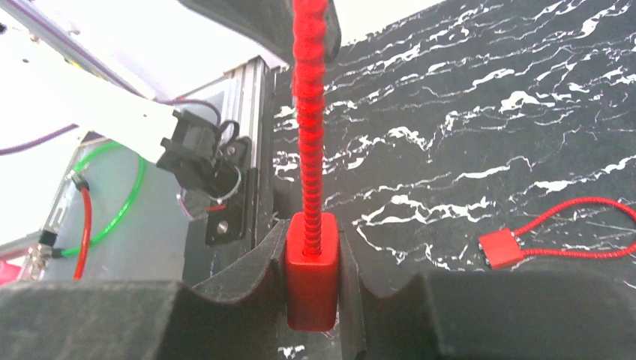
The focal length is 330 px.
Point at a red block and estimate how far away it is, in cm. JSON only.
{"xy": [310, 270], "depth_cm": 10.2}
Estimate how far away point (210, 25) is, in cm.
63.6
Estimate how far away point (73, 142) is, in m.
0.895
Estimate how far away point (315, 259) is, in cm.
10.4
